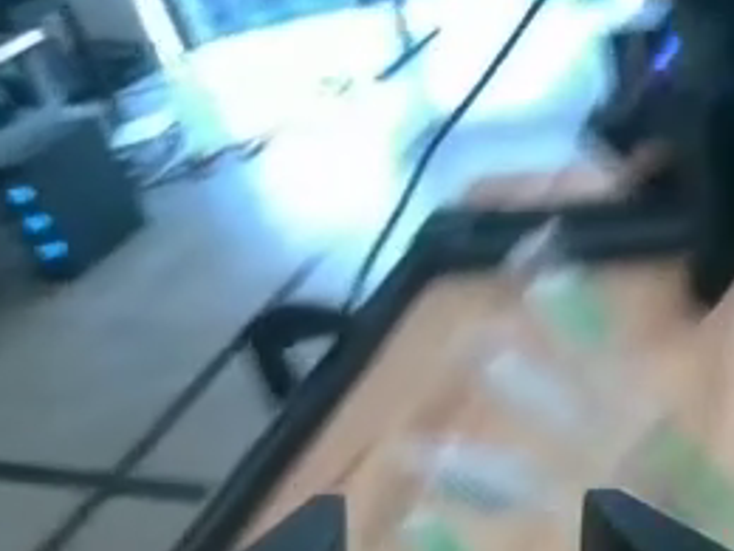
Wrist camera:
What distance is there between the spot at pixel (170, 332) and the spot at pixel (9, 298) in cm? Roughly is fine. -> Around 115cm
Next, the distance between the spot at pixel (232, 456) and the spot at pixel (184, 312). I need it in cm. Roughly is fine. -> Around 94cm
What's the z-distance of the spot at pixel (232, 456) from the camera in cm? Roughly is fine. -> Around 217cm
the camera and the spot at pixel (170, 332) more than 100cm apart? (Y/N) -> Y
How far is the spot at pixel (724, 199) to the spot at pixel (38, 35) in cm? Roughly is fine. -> Around 397cm
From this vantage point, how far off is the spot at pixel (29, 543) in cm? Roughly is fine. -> Around 213cm
